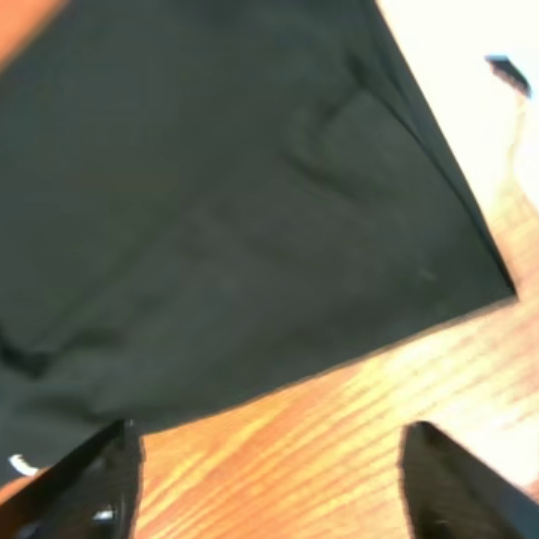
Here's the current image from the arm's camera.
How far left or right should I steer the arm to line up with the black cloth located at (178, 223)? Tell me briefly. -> Should be 0.064 meters to the left.
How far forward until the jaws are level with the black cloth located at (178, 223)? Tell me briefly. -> Approximately 0.245 meters.
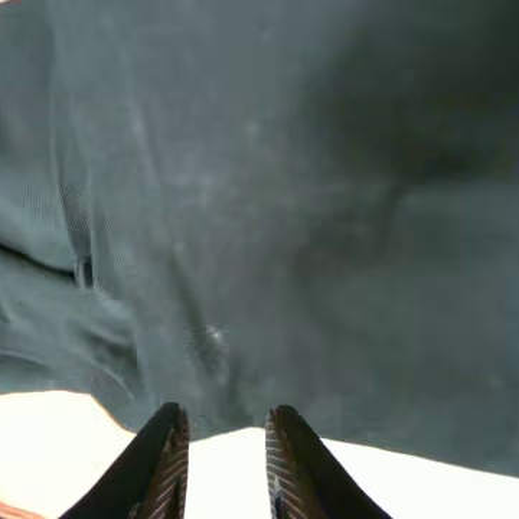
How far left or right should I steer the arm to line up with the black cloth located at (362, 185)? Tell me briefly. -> Should be 0.044 meters to the right.
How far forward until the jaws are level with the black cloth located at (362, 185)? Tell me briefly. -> Approximately 0.075 meters.
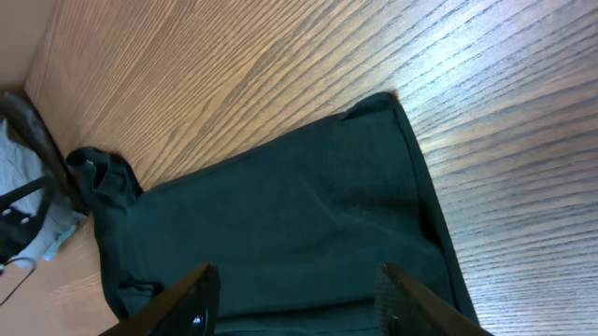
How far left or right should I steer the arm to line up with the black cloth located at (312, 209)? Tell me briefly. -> Should be 0.014 meters to the right.
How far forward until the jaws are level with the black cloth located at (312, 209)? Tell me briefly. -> Approximately 0.163 meters.
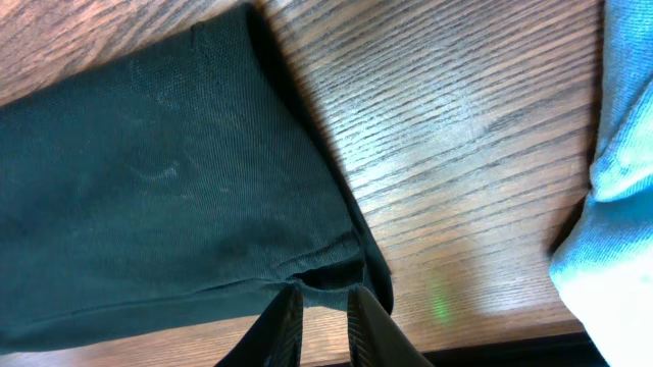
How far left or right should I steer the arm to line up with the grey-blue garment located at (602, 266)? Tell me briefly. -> Should be 0.117 meters to the right.
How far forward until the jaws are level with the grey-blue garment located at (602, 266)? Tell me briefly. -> Approximately 0.039 meters.
